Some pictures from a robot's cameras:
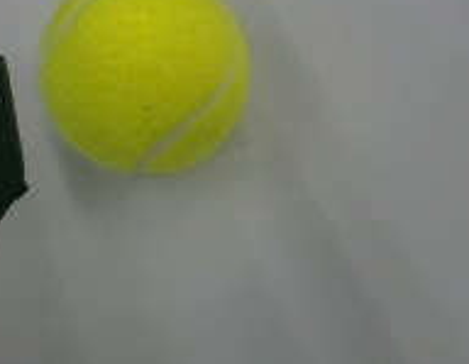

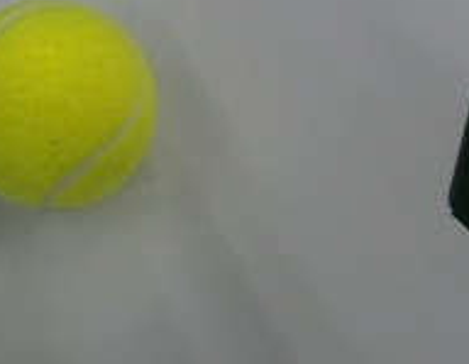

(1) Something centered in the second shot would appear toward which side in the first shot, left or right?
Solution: right
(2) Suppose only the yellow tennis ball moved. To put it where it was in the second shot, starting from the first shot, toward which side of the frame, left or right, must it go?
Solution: left
